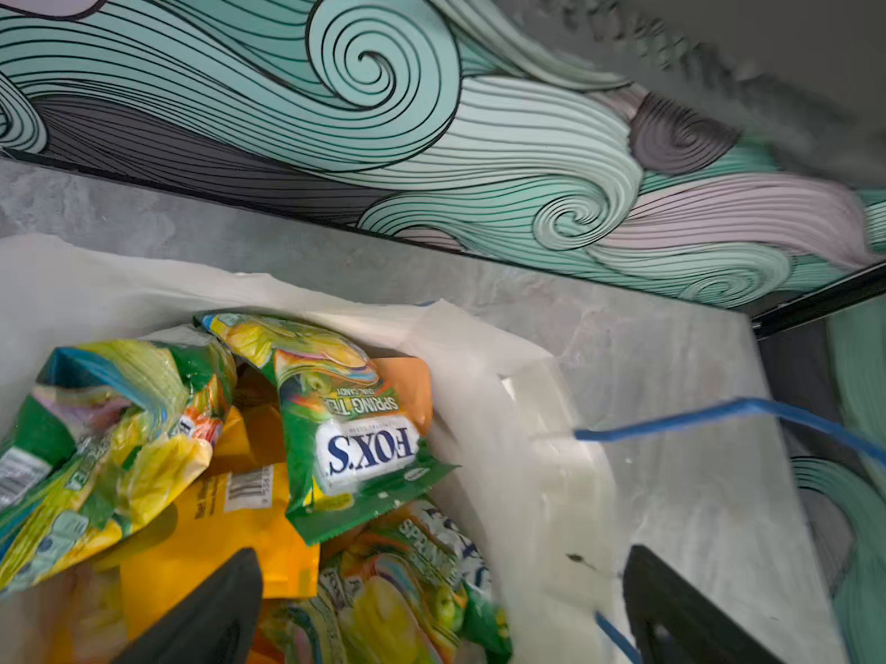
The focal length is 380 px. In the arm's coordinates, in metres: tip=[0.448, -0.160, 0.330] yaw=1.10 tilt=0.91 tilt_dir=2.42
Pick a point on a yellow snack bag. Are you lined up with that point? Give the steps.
Yellow snack bag: at (227, 515)
Going straight down, the gripper lands at: (353, 535)
Error right in the picture ≈ -0.071 m
Error up in the picture ≈ 0.011 m
Picture right, in the arm's axes = (cos(yaw), sin(yaw)) = (cos(1.10), sin(1.10)) = (0.454, 0.891)
Picture up, in the arm's axes = (-sin(yaw), cos(yaw)) = (-0.891, 0.454)
Move = error right × picture right + error up × picture up = -0.071 × (0.454, 0.891) + 0.011 × (-0.891, 0.454) = (-0.042, -0.058) m
Goal = tip + move = (0.448, -0.160) + (-0.042, -0.058) = (0.406, -0.218) m
Length of the move = √((-0.042)² + (-0.058)²) = 0.072 m
Lined up (within 0.02 m)? 0.072 ≥ 0.02, so no
